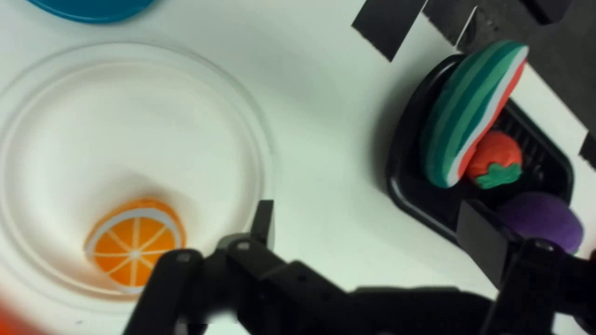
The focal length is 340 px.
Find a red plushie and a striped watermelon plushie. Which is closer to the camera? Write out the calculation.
Red plushie: pixel (498, 151), depth: about 31.5 cm
Striped watermelon plushie: pixel (461, 117), depth: about 26.6 cm
Depths: 26.6 < 31.5
Closer to the camera: striped watermelon plushie
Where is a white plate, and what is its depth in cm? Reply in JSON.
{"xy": [140, 107], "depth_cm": 23.1}
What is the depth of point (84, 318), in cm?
23.3
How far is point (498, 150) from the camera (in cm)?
31.5
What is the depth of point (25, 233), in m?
0.212
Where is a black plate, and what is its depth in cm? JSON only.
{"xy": [412, 205], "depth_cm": 29.7}
